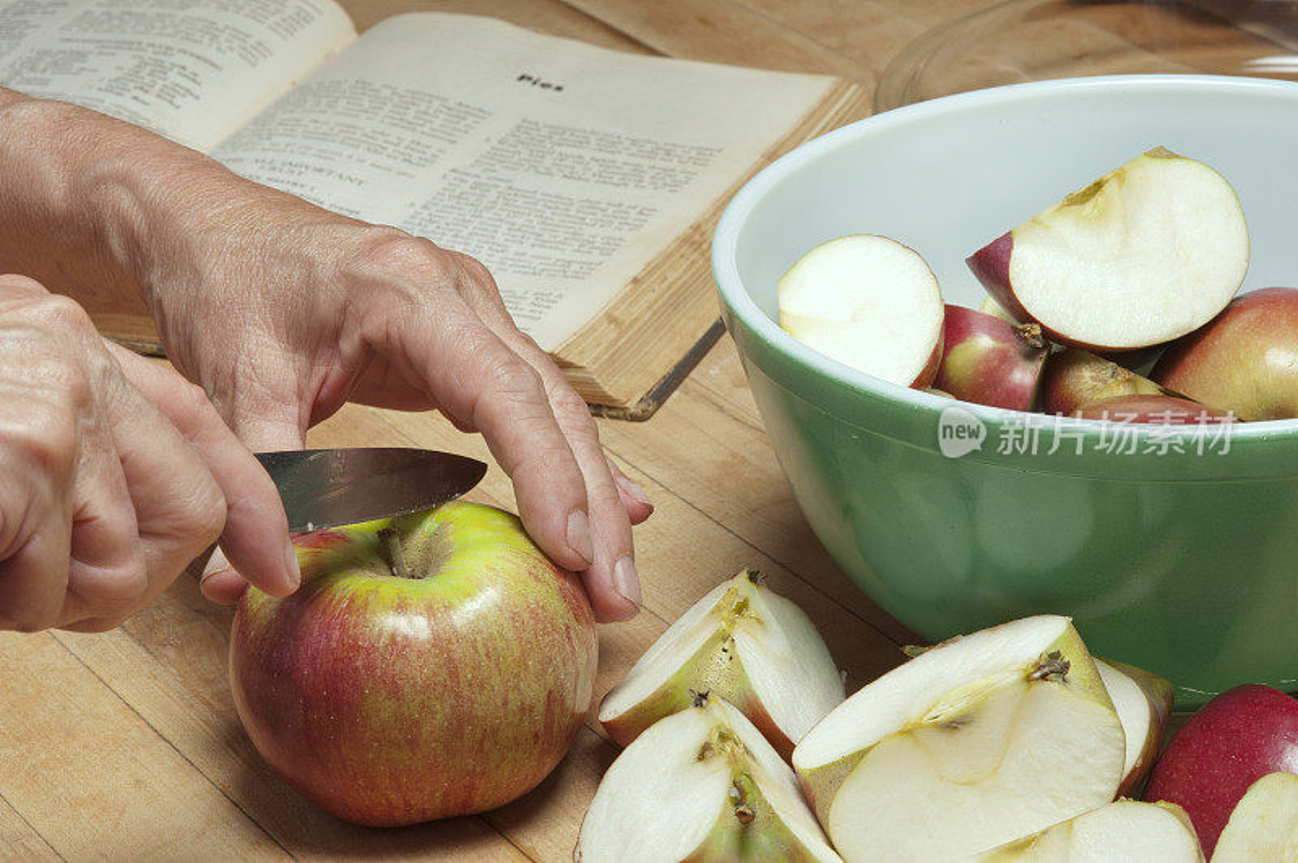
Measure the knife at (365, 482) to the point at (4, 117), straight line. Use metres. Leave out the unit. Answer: 0.19
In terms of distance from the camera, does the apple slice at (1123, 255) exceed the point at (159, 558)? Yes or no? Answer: Yes
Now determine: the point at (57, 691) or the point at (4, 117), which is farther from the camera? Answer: point at (4, 117)
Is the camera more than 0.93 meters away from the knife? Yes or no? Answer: No
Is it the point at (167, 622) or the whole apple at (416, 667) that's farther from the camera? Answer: point at (167, 622)
